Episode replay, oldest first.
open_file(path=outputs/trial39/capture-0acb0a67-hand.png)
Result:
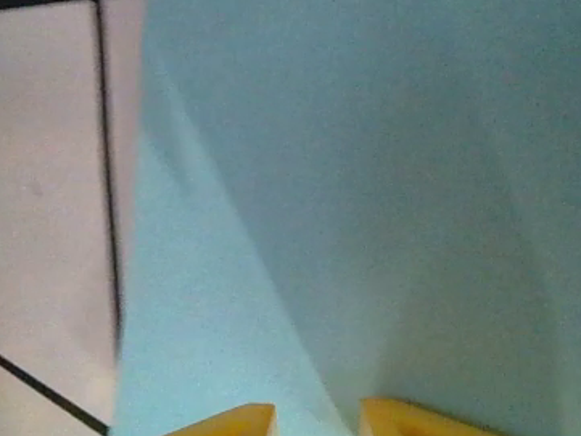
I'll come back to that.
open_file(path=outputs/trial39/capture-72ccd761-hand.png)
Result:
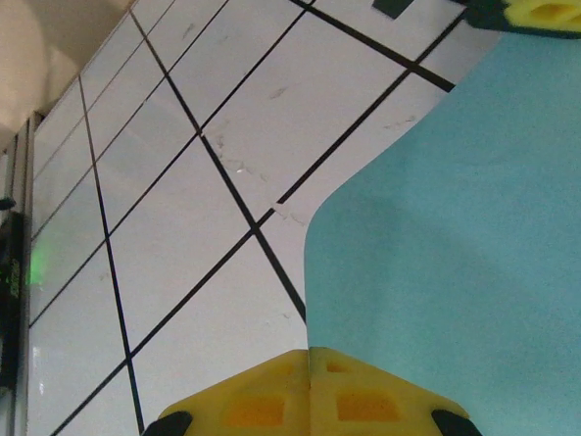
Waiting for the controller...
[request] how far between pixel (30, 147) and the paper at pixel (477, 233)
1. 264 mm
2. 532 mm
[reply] 2
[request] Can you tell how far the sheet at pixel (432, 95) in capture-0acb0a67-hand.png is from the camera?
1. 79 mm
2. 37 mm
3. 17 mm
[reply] 1
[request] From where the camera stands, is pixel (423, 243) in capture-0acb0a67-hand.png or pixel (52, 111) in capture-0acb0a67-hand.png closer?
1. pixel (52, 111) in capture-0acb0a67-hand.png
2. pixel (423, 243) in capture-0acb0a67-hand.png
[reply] 2
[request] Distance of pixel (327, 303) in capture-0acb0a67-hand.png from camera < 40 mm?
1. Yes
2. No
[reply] 2
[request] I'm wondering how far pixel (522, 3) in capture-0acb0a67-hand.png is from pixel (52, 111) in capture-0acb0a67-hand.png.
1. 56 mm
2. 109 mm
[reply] 2
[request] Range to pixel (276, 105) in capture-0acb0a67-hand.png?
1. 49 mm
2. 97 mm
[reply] 2
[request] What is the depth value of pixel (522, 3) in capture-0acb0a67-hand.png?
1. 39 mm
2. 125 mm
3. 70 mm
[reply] 3
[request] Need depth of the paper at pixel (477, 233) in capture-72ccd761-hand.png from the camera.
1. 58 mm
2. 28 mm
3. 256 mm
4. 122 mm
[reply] 4
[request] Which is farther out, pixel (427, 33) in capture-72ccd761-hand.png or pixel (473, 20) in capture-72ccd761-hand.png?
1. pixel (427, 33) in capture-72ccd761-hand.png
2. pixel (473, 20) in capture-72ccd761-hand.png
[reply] 1
